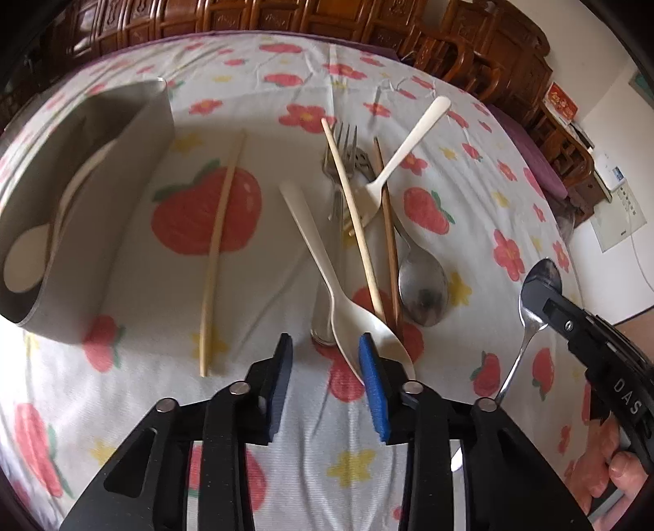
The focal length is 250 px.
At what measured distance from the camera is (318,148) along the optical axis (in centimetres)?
19.4

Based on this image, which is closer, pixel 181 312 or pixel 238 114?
pixel 181 312

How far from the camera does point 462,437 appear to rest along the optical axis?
0.203ft

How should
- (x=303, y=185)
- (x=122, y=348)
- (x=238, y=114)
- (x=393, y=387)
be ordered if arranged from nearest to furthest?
(x=393, y=387), (x=122, y=348), (x=303, y=185), (x=238, y=114)

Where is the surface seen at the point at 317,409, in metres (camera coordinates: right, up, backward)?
(-0.005, -0.070, -0.120)

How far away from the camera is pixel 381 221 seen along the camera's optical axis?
177 mm

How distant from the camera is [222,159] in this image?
6.63 inches

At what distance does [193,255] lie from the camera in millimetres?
136

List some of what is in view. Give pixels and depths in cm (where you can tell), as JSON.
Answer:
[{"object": "white fork", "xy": [423, 126], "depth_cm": 15.6}, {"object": "metal spoon", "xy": [527, 327], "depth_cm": 11.4}, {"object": "grey open-topped holder", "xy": [102, 196]}, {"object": "white plastic spoon", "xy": [323, 253], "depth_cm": 15.1}, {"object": "metal fork", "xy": [338, 204], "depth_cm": 17.4}]

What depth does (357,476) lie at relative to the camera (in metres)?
0.109

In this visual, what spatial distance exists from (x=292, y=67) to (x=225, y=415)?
1.285 ft

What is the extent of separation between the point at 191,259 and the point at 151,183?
0.268ft

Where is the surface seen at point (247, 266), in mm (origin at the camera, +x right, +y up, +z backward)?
(-46, 7, -142)

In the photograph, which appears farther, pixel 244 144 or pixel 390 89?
pixel 390 89

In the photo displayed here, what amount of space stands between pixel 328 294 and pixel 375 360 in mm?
59

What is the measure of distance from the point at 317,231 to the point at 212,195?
78 mm

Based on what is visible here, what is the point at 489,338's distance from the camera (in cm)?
16.3

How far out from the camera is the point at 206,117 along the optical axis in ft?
0.605
